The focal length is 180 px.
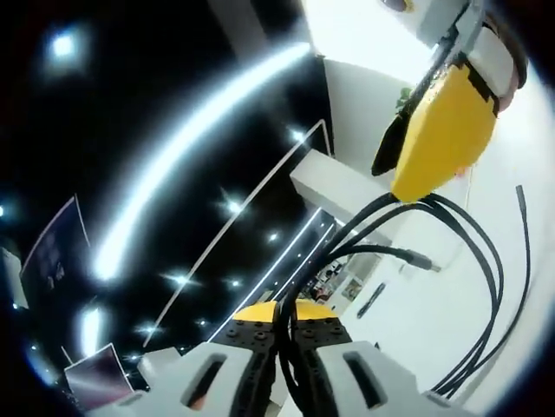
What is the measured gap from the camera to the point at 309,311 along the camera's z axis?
0.283ft

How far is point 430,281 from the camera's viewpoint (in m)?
0.243

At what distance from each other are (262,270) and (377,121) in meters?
4.395

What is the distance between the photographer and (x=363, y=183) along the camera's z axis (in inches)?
109.48

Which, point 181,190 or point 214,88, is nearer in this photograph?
point 214,88

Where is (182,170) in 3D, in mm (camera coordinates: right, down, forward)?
(-1290, -519, 2027)

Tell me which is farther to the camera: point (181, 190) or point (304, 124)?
point (304, 124)

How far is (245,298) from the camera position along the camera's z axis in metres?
4.788

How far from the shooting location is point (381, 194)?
2626mm

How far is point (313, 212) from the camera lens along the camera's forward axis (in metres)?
4.883

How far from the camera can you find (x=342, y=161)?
14.061 ft

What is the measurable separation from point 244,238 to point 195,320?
2648 millimetres

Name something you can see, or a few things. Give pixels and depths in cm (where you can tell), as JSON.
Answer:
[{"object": "short dark strip", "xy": [371, 300], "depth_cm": 54.4}, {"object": "white desktop", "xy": [408, 339], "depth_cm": 18.2}, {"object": "black data cable", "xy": [486, 261]}]

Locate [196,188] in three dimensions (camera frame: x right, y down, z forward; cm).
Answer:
(-121.7, -32.6, 231.9)

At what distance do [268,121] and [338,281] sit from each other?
11.589 ft

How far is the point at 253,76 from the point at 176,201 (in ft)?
6.314

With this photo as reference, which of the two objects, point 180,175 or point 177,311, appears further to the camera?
point 177,311

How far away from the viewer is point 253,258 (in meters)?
4.229
